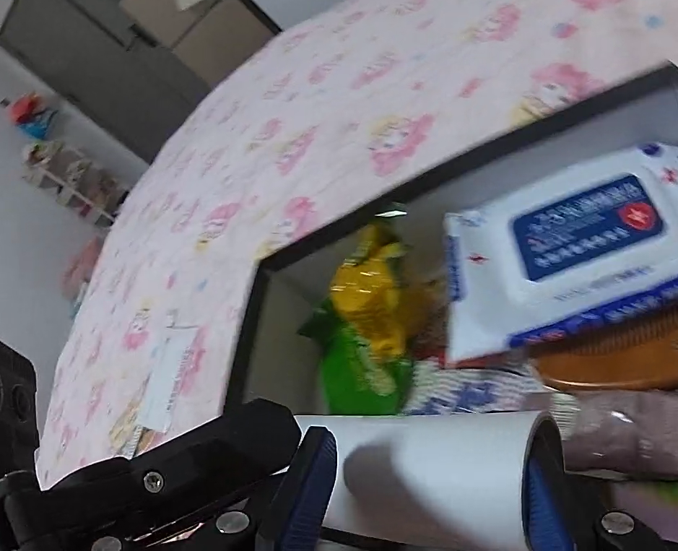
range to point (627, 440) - 0.131 metres
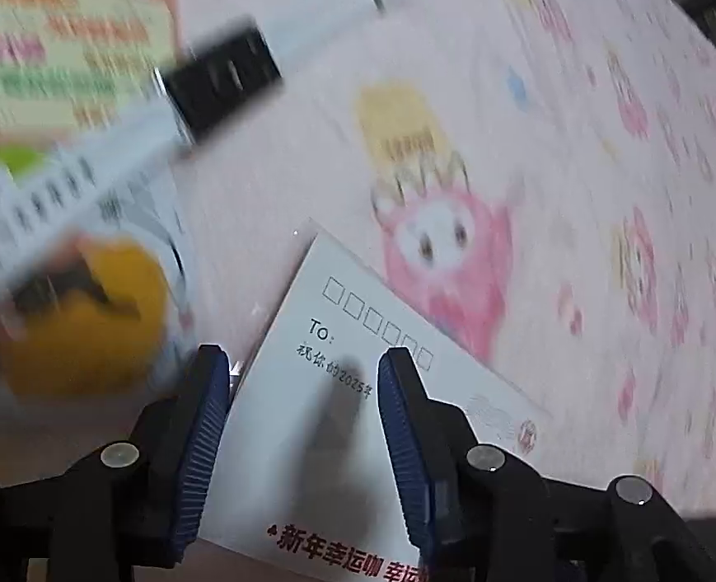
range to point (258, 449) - 0.117 metres
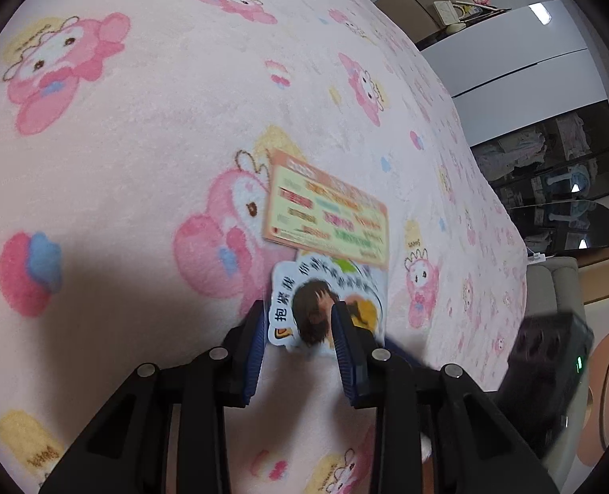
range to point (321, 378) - 0.125 metres
